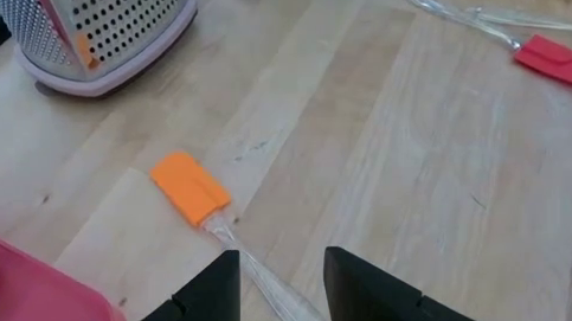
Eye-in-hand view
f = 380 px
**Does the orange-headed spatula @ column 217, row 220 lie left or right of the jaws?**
Left.

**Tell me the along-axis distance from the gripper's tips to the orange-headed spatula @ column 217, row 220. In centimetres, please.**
14.0 centimetres.

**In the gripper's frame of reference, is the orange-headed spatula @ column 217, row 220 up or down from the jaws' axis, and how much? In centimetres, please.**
4.9 centimetres down.

